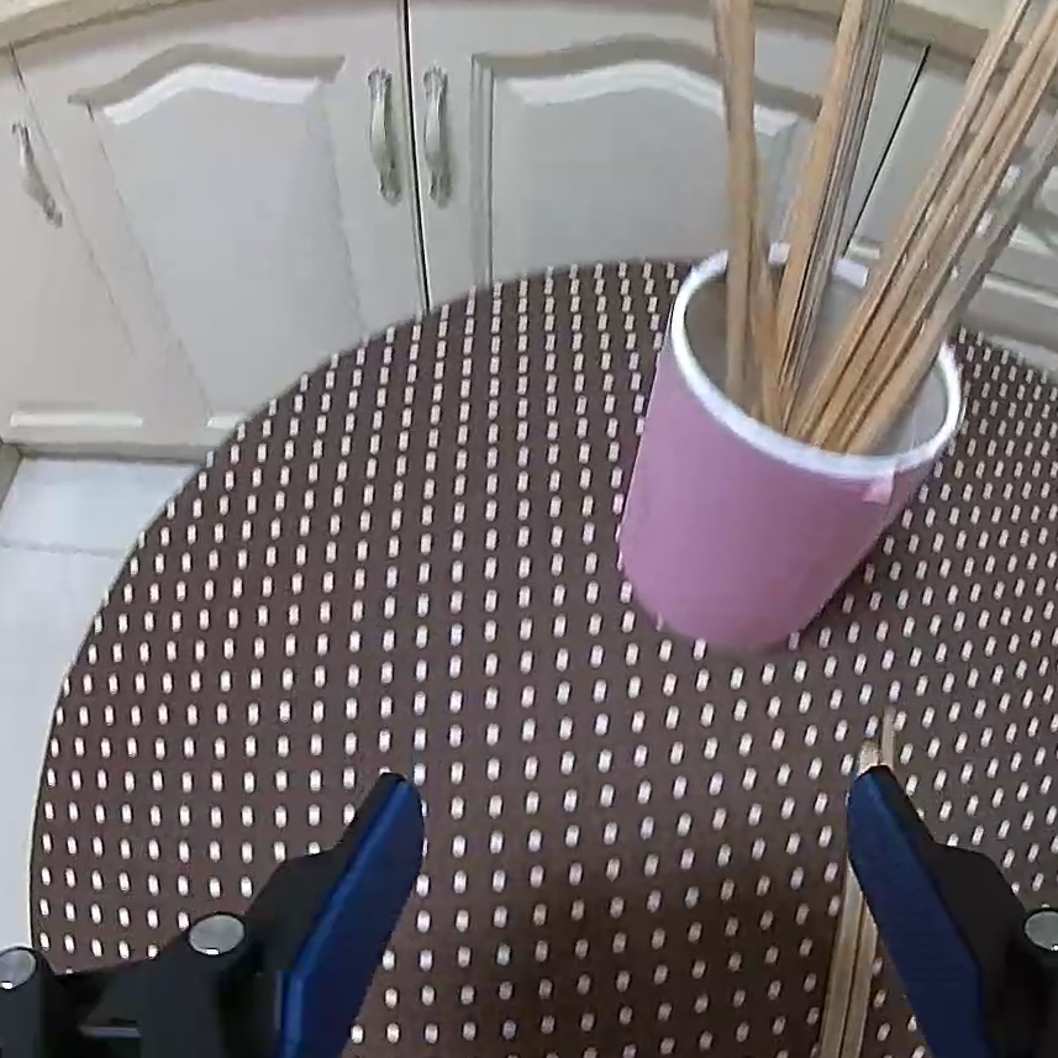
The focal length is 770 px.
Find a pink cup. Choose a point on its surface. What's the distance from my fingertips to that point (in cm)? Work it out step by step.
Where the fingertips would meet: pixel (632, 787), depth ≈ 13.1 cm
Pink cup: pixel (749, 524), depth ≈ 19.2 cm
Forward = object depth - fingertip depth = 19.2 - 13.1 = 6.1 cm
Right of the fingertips ≈ 3.0 cm
Down from the fingertips ≈ -5.1 cm
Distance = √(forward² + right² + down²) = √(6.1² + 3.0² + (-5.1)²) = 8.5 cm
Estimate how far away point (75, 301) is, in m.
0.68
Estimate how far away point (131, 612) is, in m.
0.24
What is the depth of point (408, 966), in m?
0.20
